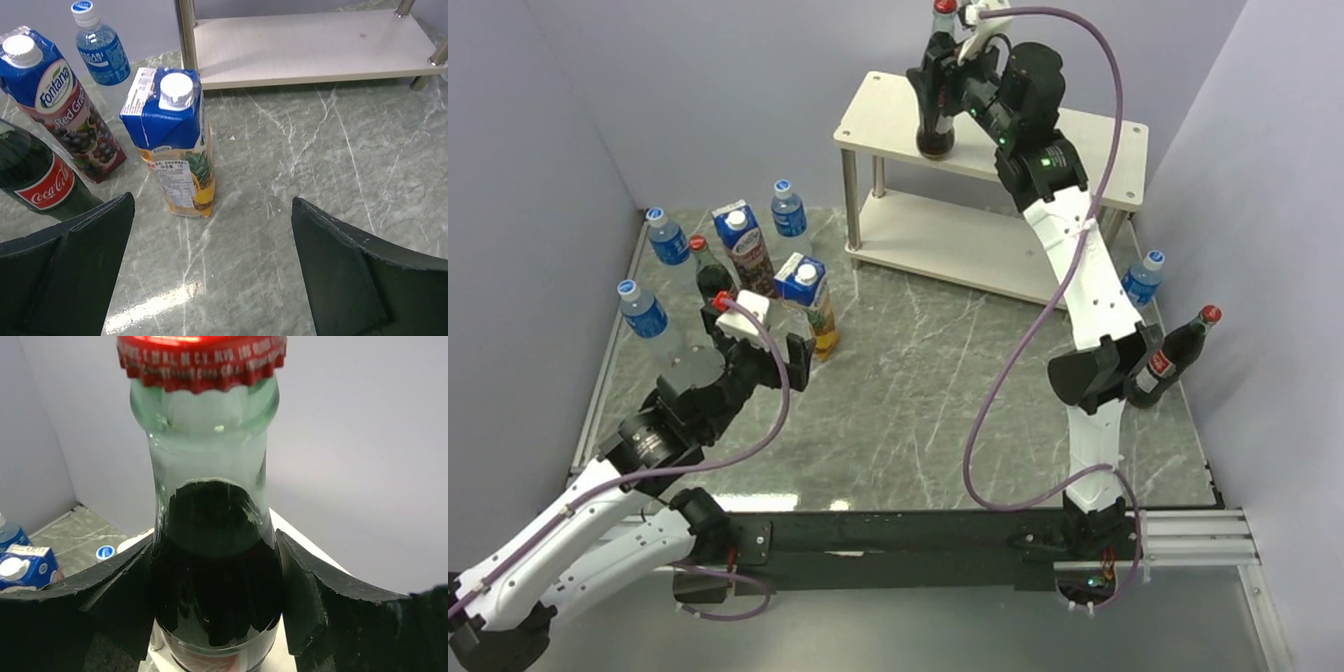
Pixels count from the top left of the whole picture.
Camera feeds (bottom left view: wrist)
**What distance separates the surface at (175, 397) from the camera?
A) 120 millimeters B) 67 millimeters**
B)

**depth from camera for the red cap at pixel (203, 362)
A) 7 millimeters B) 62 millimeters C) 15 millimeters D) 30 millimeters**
B)

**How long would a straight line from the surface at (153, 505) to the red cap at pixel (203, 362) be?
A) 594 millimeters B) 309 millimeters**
A)

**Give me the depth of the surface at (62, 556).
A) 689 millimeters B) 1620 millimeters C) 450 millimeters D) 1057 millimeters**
A)

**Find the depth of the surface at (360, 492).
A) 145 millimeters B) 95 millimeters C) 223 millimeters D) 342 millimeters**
D)

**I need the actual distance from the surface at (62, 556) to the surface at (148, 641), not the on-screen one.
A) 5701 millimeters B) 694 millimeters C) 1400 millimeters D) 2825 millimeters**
B)

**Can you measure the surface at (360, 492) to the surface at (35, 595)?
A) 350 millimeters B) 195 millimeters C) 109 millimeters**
A)

